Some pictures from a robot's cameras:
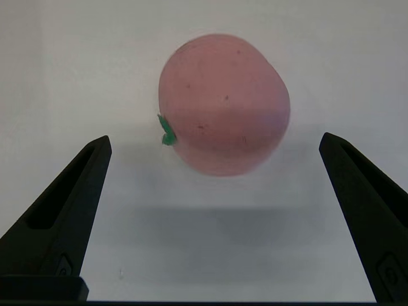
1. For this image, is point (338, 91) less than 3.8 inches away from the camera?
no
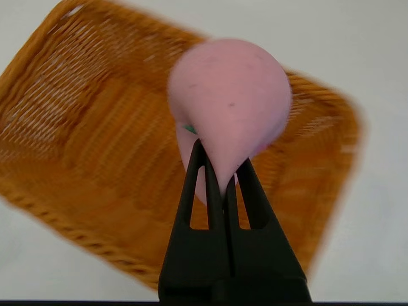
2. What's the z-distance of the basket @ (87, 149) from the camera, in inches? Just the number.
11.9
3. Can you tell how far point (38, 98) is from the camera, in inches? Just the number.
10.3
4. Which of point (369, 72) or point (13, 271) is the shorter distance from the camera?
point (13, 271)
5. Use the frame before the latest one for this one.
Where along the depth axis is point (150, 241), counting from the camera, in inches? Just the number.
6.9
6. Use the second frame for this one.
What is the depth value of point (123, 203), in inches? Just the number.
11.0
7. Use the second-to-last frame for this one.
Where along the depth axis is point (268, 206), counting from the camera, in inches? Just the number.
7.1
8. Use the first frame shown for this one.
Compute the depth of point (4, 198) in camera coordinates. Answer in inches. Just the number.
6.5
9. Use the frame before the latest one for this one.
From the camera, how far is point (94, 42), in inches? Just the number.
6.5
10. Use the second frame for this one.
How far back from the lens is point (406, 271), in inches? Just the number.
10.4
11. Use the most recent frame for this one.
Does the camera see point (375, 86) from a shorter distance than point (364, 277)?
no
